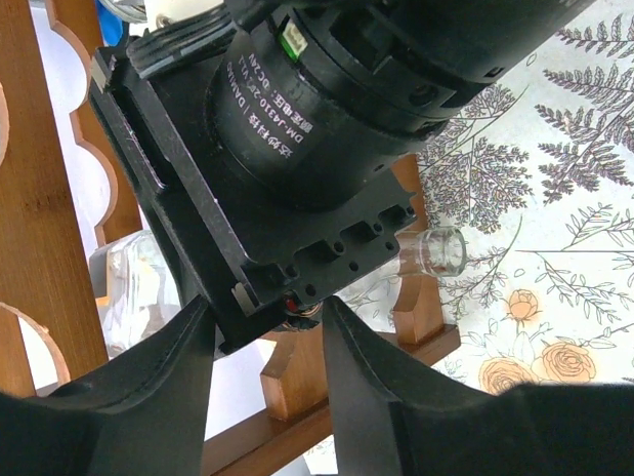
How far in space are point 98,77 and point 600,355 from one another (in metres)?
0.277

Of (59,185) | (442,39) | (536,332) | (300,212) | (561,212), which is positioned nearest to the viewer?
(442,39)

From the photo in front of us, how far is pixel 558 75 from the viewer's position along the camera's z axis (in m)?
0.242

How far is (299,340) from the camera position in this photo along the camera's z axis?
0.227 m

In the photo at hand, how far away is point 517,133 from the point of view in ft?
0.857

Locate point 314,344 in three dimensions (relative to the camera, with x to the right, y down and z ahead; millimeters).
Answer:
(-2, 56, 234)

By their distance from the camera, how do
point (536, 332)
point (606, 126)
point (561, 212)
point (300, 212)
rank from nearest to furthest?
point (300, 212)
point (606, 126)
point (561, 212)
point (536, 332)

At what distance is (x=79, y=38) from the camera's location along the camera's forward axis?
1.179 ft

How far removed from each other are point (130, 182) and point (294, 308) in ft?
0.252

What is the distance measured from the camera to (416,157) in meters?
0.308

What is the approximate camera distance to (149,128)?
0.438 ft

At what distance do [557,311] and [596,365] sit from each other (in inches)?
1.34

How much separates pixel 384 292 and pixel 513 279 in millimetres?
85

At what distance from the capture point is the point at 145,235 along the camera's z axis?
0.229 metres

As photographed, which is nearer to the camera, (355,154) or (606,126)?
(355,154)

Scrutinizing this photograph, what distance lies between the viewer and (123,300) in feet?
0.747

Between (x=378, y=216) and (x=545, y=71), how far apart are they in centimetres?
16.1

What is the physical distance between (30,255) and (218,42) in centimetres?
9.7

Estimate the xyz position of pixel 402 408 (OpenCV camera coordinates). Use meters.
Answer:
(0.011, 0.022, 0.057)

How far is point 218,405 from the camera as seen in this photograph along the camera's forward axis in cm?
48.1

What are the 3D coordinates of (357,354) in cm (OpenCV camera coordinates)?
(0.8, 2.4, 9.3)

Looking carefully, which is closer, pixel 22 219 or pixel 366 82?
pixel 366 82

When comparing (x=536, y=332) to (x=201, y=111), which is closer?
(x=201, y=111)
